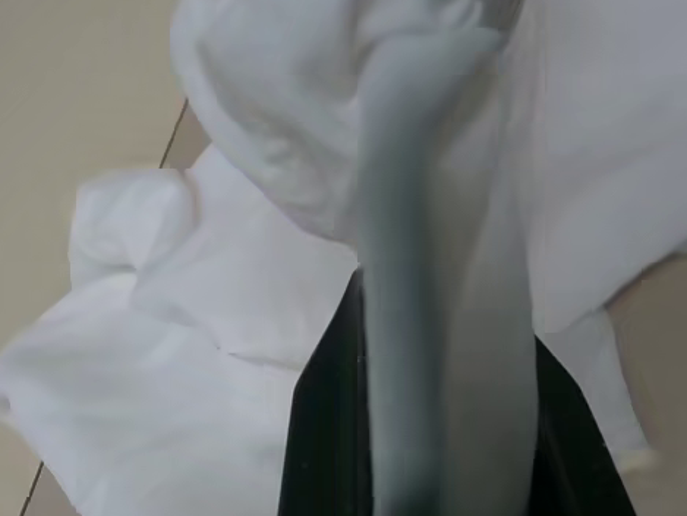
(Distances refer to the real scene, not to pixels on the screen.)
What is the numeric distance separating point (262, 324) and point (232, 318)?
0.01m

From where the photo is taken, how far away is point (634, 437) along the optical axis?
0.616ft

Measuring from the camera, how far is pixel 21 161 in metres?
0.38

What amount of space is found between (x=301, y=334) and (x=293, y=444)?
0.474 ft

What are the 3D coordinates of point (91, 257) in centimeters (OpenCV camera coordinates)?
(-11.7, -0.1, 27.0)

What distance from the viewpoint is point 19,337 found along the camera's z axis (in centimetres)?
28.3

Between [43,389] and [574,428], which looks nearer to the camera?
[574,428]

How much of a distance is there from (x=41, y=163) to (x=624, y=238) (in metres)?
0.34

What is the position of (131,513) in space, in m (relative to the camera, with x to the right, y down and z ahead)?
(-0.084, 0.102, 0.232)

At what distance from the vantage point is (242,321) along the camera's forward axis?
0.729ft

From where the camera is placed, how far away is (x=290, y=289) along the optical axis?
0.721ft

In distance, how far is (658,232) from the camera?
0.21 metres

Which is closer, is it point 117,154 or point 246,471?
point 246,471

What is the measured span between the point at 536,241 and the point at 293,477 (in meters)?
0.18

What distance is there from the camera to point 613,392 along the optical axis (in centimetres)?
19.5

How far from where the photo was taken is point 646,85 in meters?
0.23

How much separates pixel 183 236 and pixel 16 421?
0.383 feet

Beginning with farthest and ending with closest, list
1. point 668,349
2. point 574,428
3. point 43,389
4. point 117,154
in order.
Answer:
point 117,154, point 43,389, point 668,349, point 574,428

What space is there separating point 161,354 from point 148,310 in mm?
21

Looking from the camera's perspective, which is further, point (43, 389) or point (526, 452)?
point (43, 389)

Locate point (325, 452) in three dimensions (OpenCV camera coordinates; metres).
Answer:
(-0.002, 0.022, 0.065)

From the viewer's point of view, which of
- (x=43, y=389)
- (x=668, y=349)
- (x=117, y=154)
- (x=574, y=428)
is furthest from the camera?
(x=117, y=154)

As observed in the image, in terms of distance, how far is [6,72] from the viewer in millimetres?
437
